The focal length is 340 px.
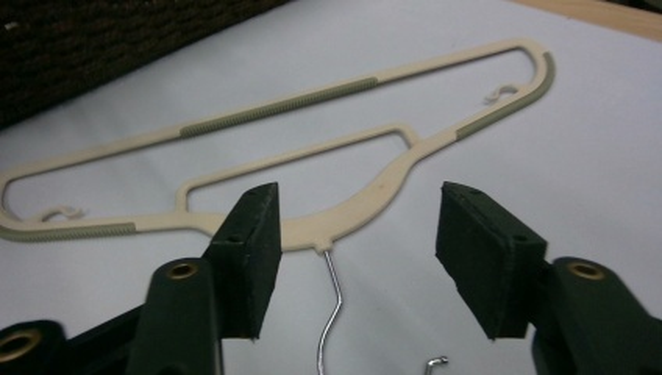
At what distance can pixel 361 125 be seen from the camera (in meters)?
0.233

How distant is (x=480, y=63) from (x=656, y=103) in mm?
113

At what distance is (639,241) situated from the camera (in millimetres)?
161

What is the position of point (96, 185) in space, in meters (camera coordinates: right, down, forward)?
(-0.155, -0.001, 0.223)

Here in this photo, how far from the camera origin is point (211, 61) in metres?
0.308

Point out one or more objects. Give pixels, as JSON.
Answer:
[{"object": "wire hook", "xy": [338, 299]}]

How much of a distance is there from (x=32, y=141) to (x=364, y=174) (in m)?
0.258

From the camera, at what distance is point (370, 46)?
0.297 meters

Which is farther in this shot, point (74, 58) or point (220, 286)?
point (74, 58)

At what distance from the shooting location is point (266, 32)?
0.336 meters

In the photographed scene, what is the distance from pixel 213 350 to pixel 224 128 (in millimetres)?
215

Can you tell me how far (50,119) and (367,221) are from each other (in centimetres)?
27.6

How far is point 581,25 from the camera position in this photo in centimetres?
28.4

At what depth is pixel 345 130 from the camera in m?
0.232

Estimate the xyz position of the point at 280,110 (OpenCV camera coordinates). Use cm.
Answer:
(-3.7, -5.7, 25.0)

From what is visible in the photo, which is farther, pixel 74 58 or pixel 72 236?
pixel 74 58

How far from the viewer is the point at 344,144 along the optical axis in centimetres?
22.3

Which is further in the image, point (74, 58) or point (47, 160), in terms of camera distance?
point (74, 58)
